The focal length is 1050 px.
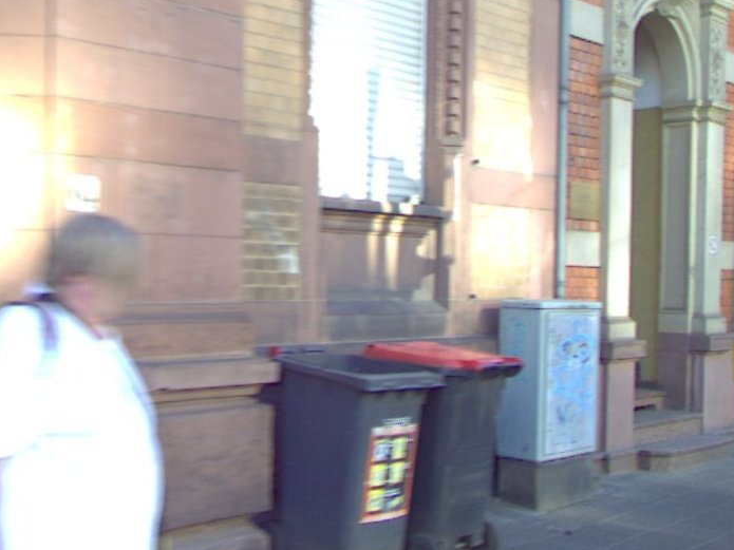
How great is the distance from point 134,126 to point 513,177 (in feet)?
11.6

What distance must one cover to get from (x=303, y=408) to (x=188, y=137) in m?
1.38

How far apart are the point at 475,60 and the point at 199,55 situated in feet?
9.02

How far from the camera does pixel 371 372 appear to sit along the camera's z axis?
16.0 ft

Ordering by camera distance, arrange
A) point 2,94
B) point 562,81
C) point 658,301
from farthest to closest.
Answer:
1. point 658,301
2. point 562,81
3. point 2,94

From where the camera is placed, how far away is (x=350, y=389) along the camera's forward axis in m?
4.96

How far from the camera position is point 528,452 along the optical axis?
280 inches

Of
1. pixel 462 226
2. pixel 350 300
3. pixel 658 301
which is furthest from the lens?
pixel 658 301

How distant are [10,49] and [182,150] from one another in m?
0.93

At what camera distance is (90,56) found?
432 cm

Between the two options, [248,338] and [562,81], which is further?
[562,81]

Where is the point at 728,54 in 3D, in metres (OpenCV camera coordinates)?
(2.96, -1.80, 9.91)

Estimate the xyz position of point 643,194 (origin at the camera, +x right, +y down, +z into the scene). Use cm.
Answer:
(236, -67, 1011)

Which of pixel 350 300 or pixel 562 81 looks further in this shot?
pixel 562 81

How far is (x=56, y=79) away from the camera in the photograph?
4.17m

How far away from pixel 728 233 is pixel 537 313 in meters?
3.59

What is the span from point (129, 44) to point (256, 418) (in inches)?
69.5

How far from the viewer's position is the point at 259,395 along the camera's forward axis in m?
5.19

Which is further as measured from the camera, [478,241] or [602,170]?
[602,170]

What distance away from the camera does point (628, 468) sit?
829cm

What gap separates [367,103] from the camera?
21.7 ft

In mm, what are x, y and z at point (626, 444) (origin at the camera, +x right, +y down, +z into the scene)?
(1851, 1213, 8372)

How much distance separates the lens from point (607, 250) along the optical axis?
8449mm
